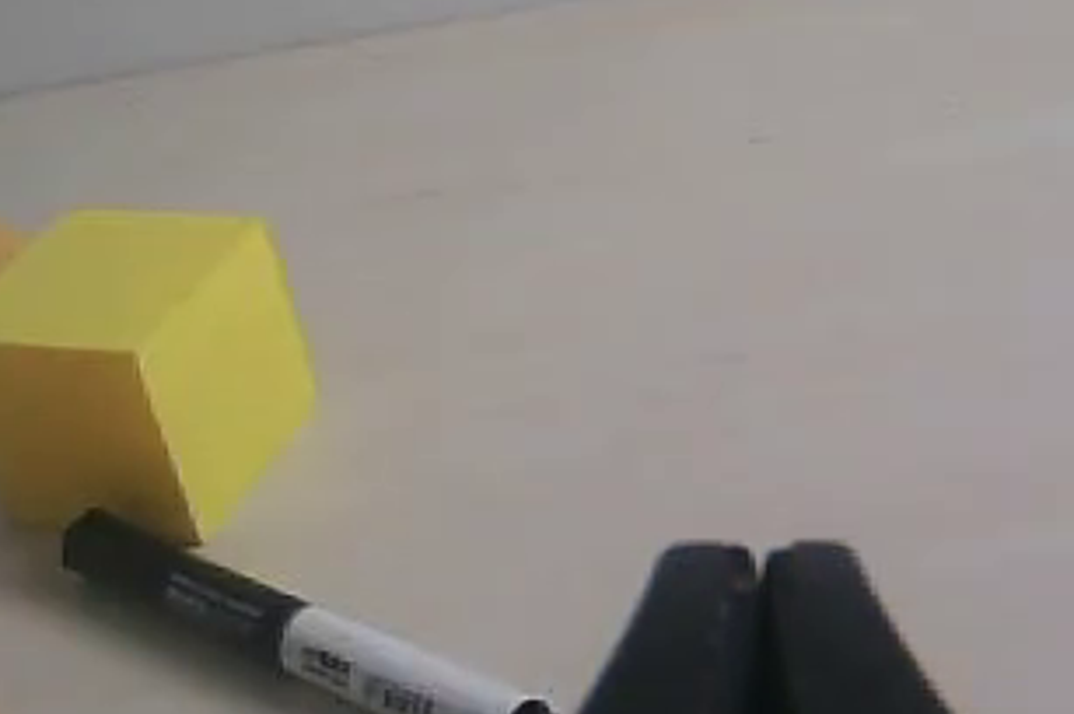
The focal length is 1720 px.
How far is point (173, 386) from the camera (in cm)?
41.5
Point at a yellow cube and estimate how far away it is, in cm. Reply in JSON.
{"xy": [124, 372], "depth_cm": 40.6}
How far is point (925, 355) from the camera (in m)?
0.464
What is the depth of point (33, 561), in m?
0.433
